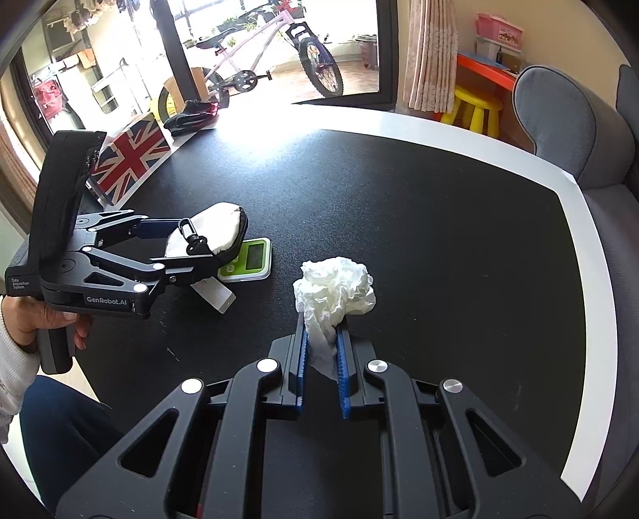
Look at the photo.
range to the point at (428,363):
0.145 m
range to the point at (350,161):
0.274 m
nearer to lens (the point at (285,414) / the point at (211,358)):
the point at (285,414)
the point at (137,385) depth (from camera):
0.153 m
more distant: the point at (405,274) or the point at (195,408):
the point at (405,274)
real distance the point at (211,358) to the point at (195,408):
0.126 m
